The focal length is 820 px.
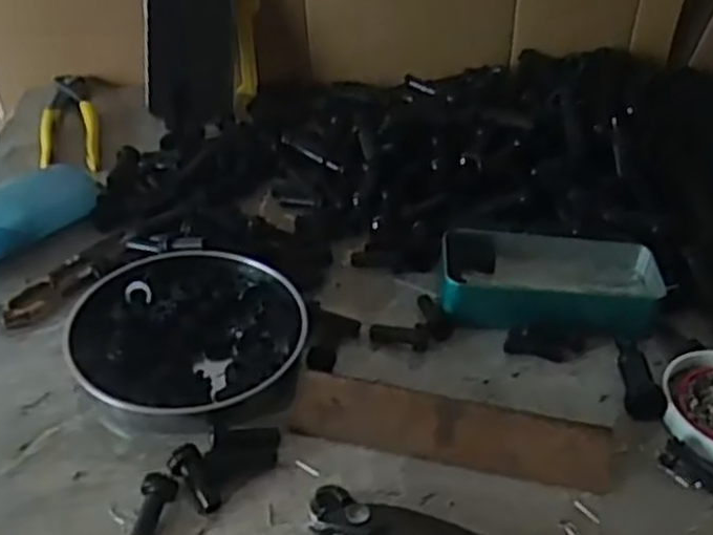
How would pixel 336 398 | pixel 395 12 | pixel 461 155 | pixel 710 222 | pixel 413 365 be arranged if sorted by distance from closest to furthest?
1. pixel 336 398
2. pixel 413 365
3. pixel 710 222
4. pixel 461 155
5. pixel 395 12

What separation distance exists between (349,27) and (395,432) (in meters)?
0.483

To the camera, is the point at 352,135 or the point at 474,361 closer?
the point at 474,361

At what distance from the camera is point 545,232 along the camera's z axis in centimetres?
60.9

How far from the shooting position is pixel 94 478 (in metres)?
0.451

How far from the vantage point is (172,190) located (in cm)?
65.9

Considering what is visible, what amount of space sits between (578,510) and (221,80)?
0.518 m

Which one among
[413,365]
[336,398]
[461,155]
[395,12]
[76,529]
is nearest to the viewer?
[76,529]

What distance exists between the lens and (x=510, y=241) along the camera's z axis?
60.4 centimetres

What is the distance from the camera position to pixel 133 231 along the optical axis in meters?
0.627

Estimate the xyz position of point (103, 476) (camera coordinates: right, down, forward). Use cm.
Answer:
(-13.6, 11.3, 45.2)

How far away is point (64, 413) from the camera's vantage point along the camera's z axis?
1.607 feet

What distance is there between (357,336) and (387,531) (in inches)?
6.36

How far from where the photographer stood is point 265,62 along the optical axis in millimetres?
839

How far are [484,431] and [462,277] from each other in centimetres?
14.2

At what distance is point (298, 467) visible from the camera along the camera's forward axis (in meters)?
0.463

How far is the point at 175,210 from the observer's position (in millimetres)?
634

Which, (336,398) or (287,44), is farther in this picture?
(287,44)

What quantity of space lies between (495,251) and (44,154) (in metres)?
0.385

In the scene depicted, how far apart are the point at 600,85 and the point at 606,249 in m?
0.226

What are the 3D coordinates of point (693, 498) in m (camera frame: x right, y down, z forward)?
(0.192, 0.132, 0.460)

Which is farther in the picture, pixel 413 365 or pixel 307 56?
pixel 307 56

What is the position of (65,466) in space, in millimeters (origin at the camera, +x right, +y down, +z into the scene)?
(-158, 108, 457)
